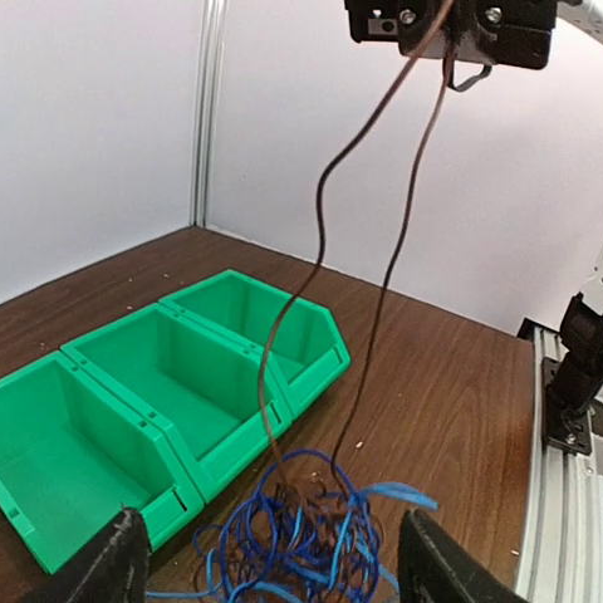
(1) Quick sanity check: is the green plastic end bin at column 63, row 457 closer than 13 centimetres to the end effector tips? (Y/N)
Solution: N
